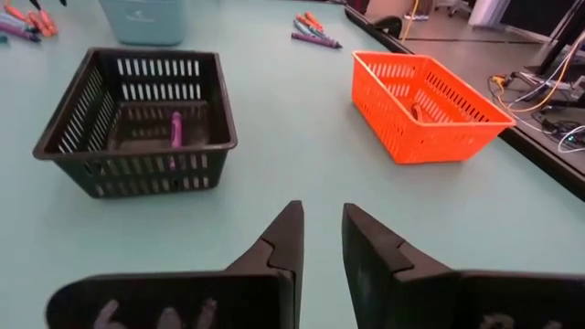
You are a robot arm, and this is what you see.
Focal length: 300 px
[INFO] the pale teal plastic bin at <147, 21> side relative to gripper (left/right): left
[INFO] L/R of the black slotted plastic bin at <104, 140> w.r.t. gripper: left
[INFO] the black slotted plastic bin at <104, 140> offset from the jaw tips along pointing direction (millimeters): 142
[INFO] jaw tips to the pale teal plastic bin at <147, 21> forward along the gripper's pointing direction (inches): 13
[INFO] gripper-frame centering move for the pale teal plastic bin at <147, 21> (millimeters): left by 204 and up by 97
